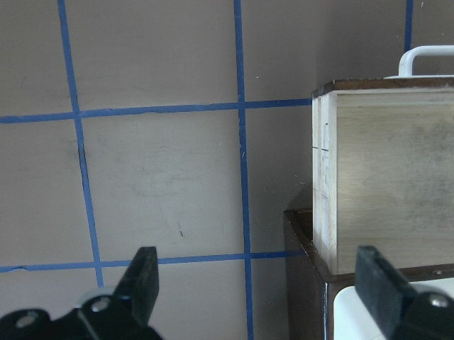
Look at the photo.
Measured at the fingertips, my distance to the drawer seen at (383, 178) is 27.5 cm.
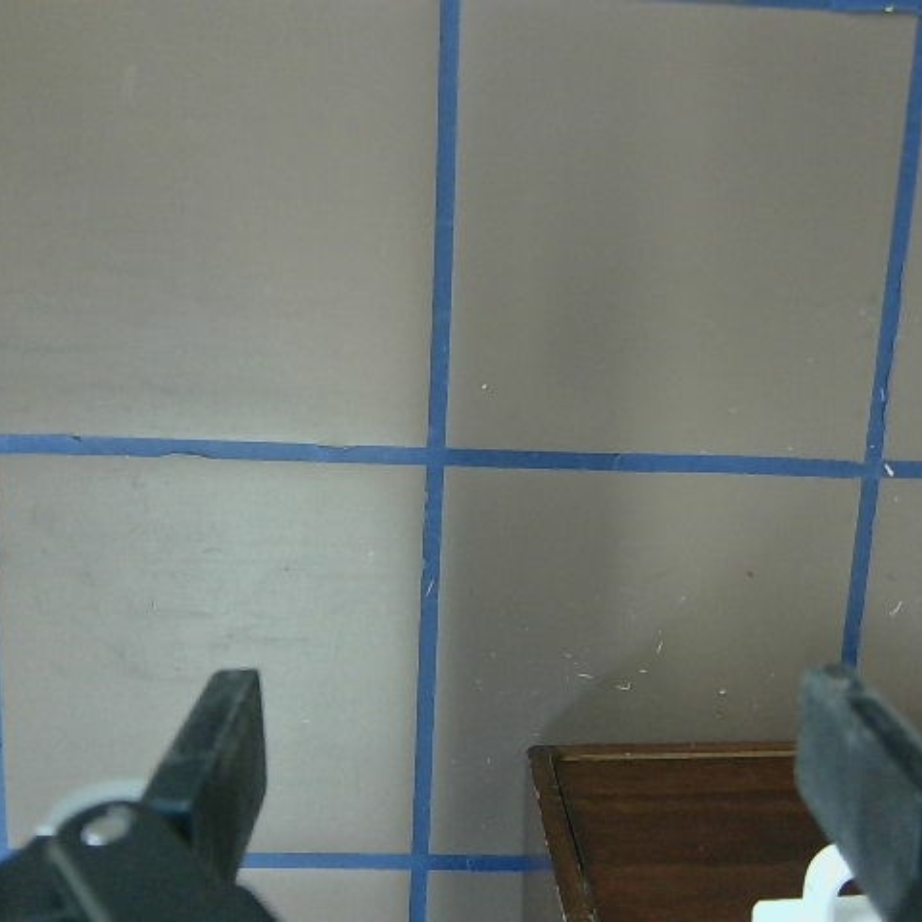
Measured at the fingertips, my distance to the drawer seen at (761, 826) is 32.5 cm.
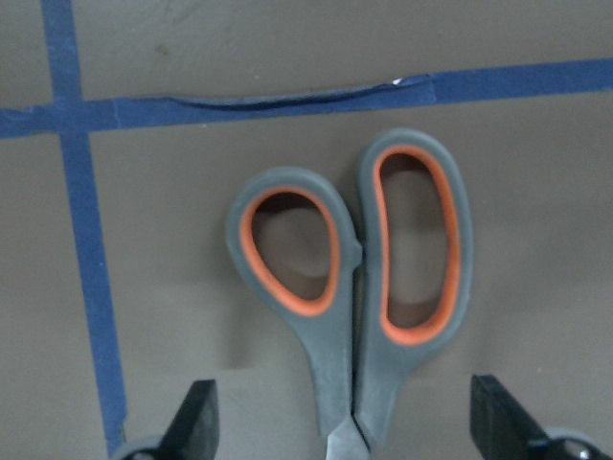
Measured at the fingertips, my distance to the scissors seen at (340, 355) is 2.1 cm.
